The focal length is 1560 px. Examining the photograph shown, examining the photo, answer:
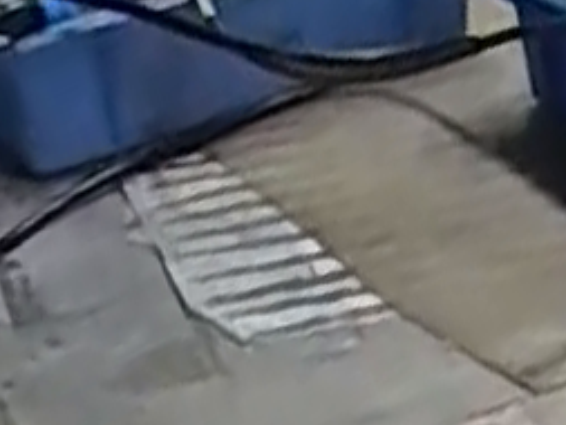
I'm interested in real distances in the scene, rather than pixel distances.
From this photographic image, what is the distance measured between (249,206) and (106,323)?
10.1 centimetres

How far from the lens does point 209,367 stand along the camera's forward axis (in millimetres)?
595

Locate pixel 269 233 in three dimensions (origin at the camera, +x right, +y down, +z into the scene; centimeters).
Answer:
(-0.6, 0.9, 67.9)

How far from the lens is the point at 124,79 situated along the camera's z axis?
75.0 cm

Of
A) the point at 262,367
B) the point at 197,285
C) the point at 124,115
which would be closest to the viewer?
the point at 262,367

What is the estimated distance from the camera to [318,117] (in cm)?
79.0

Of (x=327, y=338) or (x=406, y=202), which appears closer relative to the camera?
(x=327, y=338)

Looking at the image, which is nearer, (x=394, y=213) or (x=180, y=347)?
(x=180, y=347)

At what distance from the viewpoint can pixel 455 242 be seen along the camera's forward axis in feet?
2.143

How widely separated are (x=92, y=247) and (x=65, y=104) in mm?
84

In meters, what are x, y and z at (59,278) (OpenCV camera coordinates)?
(-0.097, 0.029, 0.681)

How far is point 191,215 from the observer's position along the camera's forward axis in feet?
2.306

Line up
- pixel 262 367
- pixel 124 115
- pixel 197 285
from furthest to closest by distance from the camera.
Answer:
1. pixel 124 115
2. pixel 197 285
3. pixel 262 367

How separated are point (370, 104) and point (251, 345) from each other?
20.2cm

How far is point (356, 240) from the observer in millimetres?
666

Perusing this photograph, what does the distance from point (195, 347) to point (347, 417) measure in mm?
86

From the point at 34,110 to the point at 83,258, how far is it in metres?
0.089

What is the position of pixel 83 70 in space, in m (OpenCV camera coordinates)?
(-0.093, -0.067, 0.736)

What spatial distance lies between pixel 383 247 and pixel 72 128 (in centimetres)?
18.7

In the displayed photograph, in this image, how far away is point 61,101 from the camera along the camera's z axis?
0.746 metres

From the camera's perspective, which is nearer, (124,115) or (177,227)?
(177,227)

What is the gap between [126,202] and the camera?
0.725 metres

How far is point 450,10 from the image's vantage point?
84.9 cm
